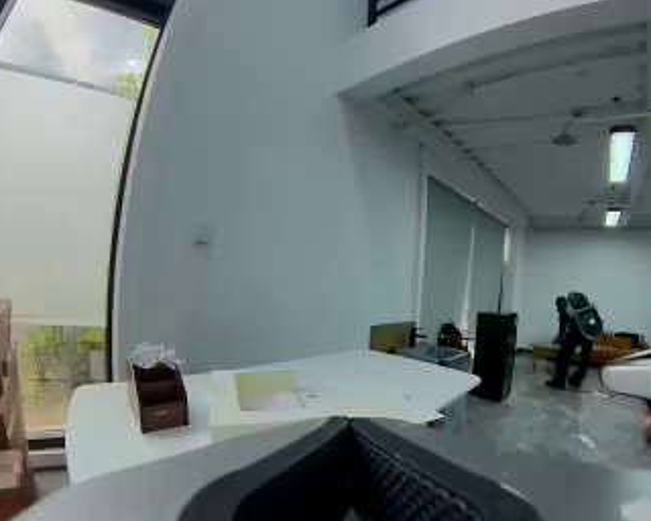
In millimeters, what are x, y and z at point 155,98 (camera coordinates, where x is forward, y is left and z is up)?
(1260, 799, 761)

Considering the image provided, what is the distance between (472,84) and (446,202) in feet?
5.347

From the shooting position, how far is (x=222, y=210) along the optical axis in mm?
1524

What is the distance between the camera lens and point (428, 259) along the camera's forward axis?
322.0 centimetres

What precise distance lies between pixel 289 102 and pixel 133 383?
1728 millimetres

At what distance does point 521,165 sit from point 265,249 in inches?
131.01

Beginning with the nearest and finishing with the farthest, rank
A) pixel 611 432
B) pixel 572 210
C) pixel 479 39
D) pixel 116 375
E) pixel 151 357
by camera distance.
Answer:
pixel 151 357, pixel 116 375, pixel 479 39, pixel 611 432, pixel 572 210

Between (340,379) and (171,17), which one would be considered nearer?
(340,379)

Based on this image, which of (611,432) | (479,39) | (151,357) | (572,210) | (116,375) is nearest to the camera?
(151,357)

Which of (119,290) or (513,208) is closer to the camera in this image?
(119,290)

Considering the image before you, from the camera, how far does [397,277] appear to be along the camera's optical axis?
2567mm

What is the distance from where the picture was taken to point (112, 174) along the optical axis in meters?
1.414

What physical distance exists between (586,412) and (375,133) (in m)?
3.708

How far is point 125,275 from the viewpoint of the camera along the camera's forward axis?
3.969 ft

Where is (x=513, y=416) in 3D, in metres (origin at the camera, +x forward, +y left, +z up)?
(2.696, -1.982, -1.647)

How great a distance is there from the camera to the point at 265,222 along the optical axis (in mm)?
1692

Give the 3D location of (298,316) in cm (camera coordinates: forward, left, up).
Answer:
(185.1, 16.9, -34.2)

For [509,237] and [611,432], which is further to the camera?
[509,237]

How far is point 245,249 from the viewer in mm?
1613

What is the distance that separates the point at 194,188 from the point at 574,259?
596.1cm

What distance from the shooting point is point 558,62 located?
154.7 cm

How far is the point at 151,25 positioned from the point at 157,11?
92mm

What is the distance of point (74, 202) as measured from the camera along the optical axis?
129.9 cm
